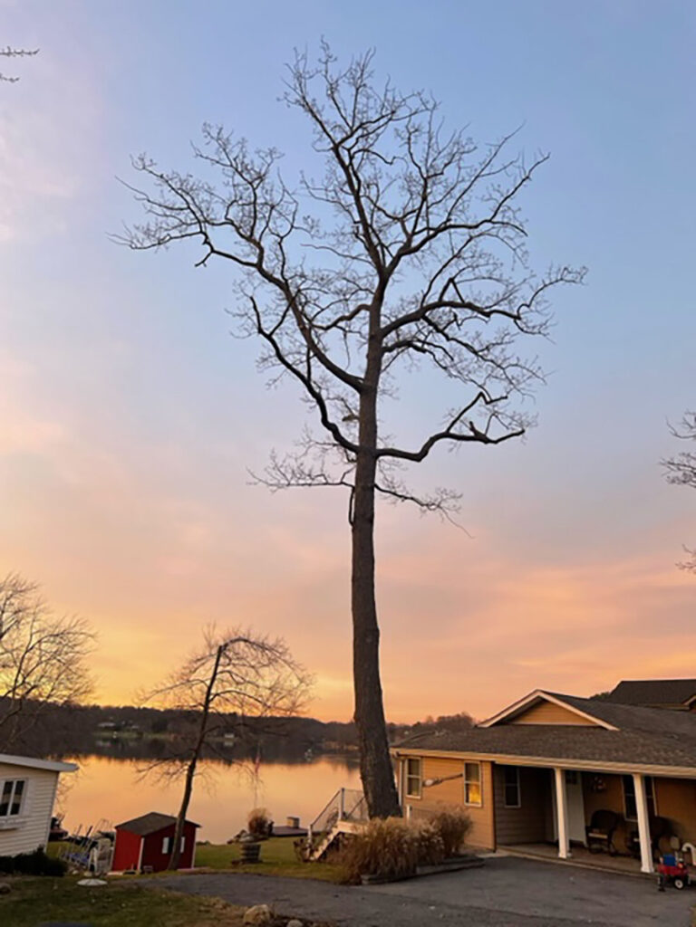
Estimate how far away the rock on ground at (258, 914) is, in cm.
580.9
